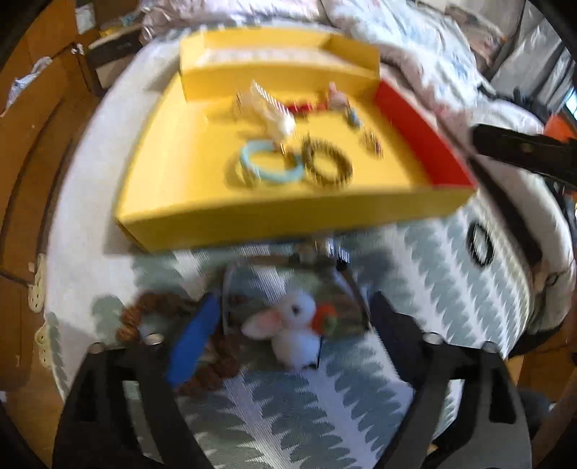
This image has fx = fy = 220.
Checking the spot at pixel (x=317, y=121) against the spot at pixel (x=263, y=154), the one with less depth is the spot at pixel (x=263, y=154).
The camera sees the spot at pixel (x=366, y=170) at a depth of 22.8 centimetres.
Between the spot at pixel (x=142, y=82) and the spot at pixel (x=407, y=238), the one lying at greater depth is the spot at pixel (x=142, y=82).
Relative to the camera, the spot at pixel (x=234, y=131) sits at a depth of 24.0 centimetres.
